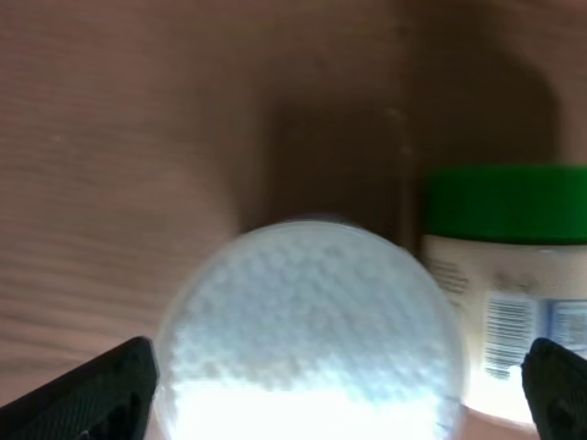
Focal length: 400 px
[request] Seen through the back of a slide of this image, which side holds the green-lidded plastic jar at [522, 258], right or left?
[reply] left
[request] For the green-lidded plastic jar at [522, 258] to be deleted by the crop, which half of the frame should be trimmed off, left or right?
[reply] right
